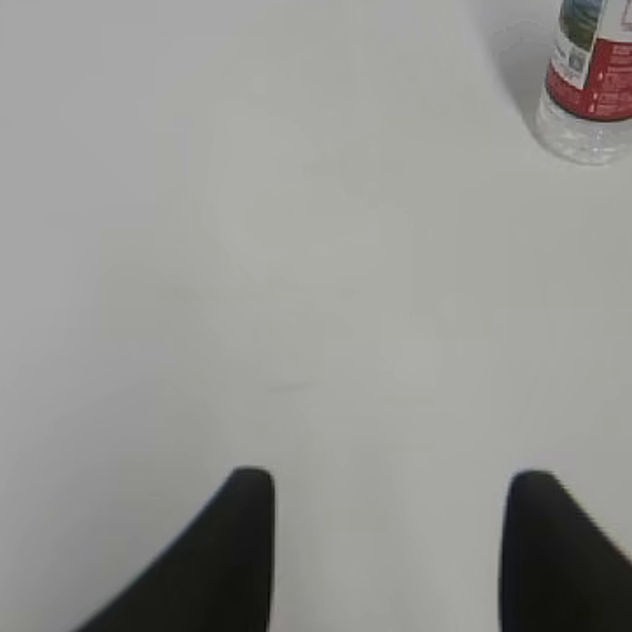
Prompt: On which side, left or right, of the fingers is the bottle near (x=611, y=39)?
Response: Right.

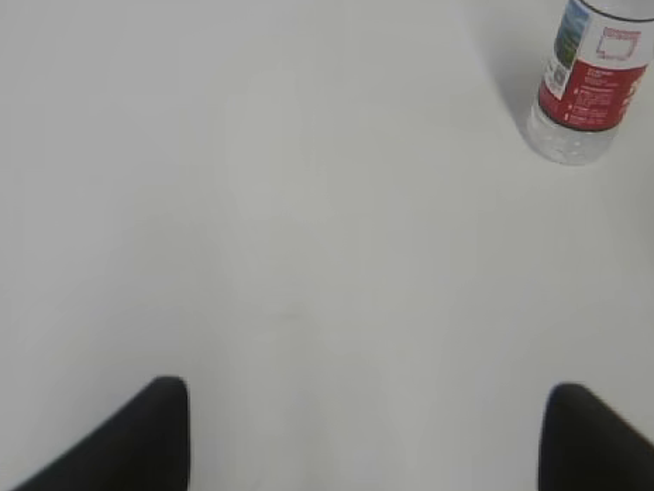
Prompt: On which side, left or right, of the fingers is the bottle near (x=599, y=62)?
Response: Right.

